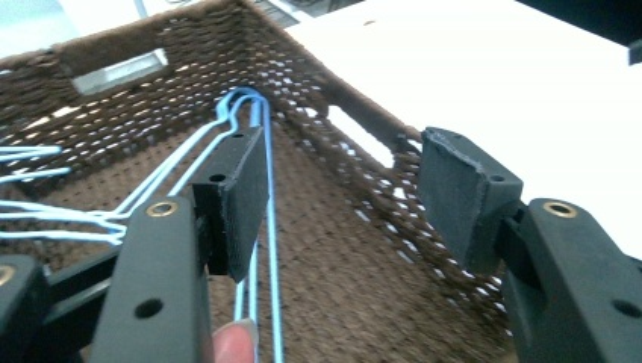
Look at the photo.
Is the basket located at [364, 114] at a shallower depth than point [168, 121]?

yes

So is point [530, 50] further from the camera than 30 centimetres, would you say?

yes

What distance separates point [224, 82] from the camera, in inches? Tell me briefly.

The z-distance from the camera to point [224, 82] is 14.9 inches.

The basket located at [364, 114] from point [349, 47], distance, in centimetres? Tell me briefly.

Going straight from the basket located at [364, 114] to point [349, 47] covers 27.8 centimetres.

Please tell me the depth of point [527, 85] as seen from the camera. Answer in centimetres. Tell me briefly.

The z-distance from the camera to point [527, 85] is 44.8 centimetres.

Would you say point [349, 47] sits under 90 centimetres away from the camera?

yes

